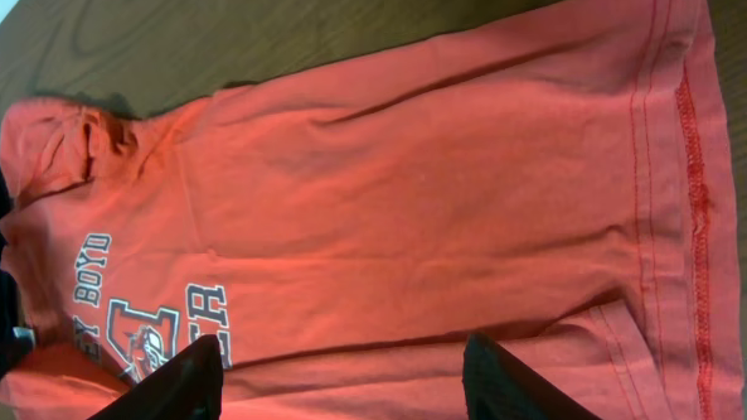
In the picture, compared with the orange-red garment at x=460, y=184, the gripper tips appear lower.
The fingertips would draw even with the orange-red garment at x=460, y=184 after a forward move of 0.177 meters.
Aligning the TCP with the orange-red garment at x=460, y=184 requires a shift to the right.
